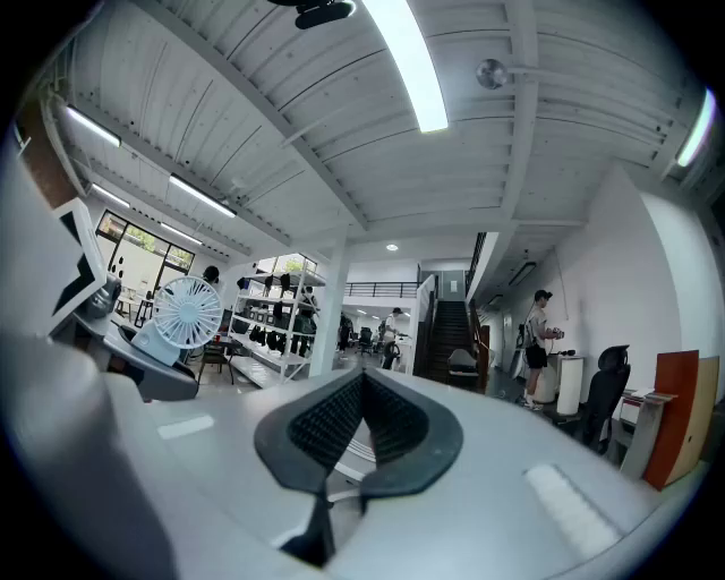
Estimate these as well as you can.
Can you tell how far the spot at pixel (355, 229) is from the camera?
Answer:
276.6 centimeters
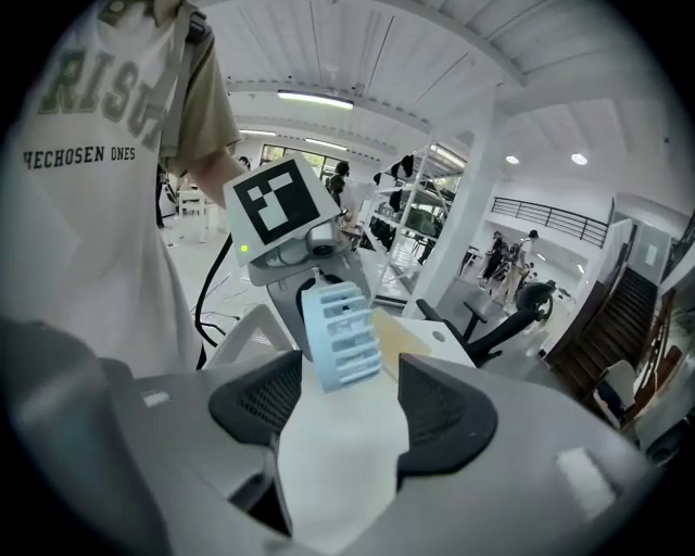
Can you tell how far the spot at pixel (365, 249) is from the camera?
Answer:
361.8 centimeters
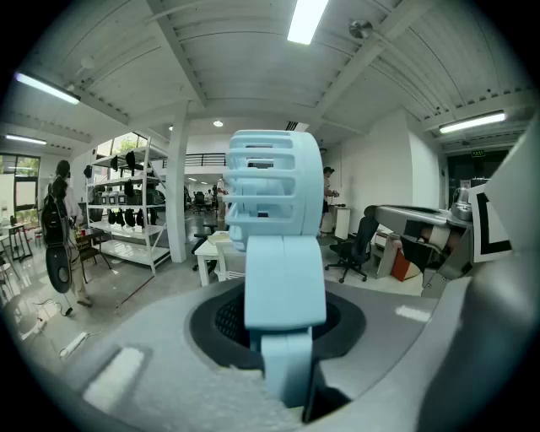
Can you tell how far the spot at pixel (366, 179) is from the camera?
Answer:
236.2 centimeters
